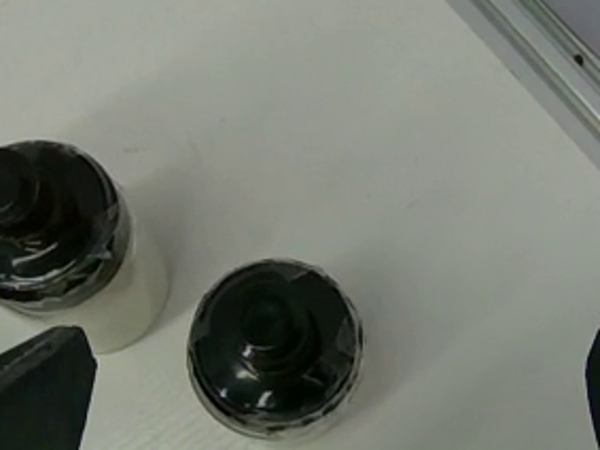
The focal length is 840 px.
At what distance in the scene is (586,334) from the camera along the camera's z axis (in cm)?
38.6

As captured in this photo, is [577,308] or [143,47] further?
[143,47]

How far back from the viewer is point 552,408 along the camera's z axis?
1.235 feet

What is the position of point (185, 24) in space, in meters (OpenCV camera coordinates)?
(-0.059, -0.103, 0.433)

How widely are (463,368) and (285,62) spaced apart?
17.6 centimetres

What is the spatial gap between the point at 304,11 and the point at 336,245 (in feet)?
0.42

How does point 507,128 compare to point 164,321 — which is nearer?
point 164,321

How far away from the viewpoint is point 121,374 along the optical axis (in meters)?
0.38

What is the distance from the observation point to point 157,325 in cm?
38.7

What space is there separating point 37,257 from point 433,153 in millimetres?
209

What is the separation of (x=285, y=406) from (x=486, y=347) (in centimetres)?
14.7

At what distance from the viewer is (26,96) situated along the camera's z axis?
42.0 cm

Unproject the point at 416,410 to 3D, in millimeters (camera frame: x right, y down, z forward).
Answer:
(53, 84, 376)

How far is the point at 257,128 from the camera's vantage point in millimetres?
416

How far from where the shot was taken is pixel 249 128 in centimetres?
41.6

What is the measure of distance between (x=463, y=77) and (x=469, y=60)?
10 millimetres

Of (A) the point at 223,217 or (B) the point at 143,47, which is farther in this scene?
(B) the point at 143,47

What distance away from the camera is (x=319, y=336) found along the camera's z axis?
0.888 feet

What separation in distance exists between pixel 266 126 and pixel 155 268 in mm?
97

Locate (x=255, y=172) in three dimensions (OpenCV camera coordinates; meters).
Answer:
(-0.021, -0.025, 0.409)

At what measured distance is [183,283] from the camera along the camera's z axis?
1.290 ft
